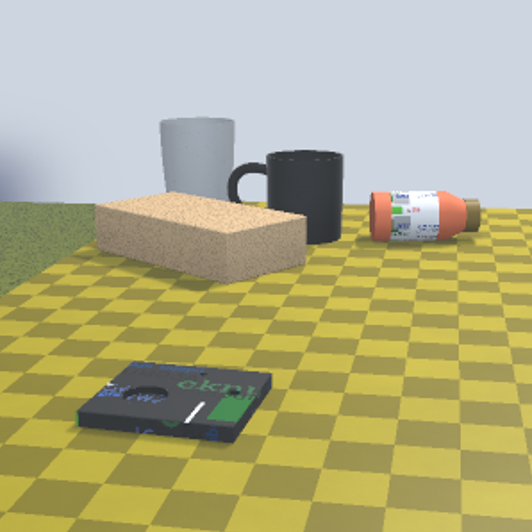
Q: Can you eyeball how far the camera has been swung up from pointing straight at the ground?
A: 76 deg
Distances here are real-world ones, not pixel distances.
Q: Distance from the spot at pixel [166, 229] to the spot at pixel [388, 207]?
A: 208 mm
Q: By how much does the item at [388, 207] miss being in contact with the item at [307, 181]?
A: 26 mm
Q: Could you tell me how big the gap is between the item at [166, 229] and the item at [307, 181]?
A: 37 mm
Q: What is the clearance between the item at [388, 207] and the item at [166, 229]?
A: 92 mm
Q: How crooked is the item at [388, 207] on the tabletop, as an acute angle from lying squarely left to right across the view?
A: 1 deg
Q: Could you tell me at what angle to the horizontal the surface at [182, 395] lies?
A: 0 deg
